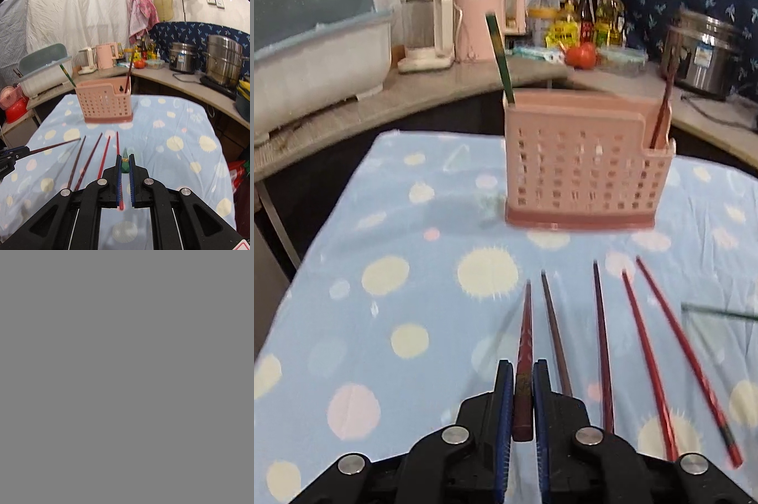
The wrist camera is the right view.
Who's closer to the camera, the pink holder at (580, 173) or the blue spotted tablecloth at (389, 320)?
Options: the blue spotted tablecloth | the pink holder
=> the blue spotted tablecloth
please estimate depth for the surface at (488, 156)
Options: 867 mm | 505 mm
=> 505 mm
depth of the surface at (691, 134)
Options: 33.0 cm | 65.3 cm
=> 65.3 cm
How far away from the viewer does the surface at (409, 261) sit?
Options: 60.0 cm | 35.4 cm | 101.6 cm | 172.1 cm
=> 35.4 cm
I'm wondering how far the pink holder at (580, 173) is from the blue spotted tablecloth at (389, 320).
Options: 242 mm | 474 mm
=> 242 mm
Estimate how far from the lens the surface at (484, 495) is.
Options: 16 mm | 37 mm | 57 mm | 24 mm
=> 57 mm
